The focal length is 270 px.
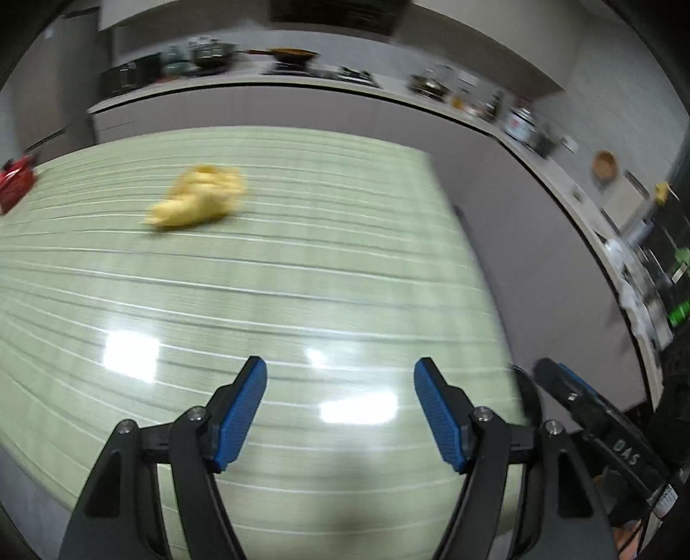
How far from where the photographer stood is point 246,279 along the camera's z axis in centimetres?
26.2

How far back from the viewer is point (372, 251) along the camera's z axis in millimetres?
315

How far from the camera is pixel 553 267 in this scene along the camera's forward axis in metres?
1.004

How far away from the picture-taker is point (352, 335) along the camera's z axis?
0.247 m

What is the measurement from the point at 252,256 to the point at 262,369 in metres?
0.195

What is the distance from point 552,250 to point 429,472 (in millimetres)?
1375

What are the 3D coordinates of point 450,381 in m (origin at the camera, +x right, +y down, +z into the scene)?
(0.112, 0.087, 0.235)

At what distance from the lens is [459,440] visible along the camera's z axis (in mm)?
68

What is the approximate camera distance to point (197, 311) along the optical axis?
0.230 meters

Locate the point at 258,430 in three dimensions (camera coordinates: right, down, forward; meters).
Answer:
(-0.063, 0.109, 0.183)

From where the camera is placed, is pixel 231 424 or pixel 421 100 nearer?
pixel 231 424

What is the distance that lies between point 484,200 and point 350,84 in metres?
1.194

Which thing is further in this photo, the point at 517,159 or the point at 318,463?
the point at 517,159

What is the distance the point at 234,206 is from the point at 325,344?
22.4 cm

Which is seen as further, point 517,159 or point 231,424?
point 517,159

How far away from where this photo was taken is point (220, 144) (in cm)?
42.1

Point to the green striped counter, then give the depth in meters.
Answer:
[302,301], 0.259 meters

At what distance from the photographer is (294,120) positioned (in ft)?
4.586
